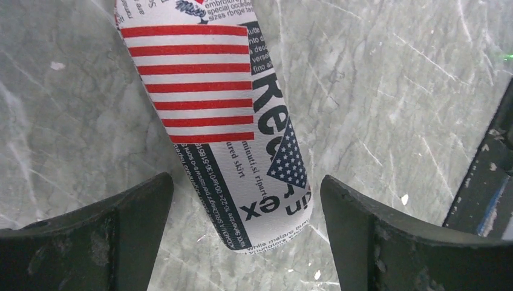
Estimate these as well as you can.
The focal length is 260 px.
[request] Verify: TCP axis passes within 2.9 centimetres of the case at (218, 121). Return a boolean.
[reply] false
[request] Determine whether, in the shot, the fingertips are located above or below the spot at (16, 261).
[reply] above
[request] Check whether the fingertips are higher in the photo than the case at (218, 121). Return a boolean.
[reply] false
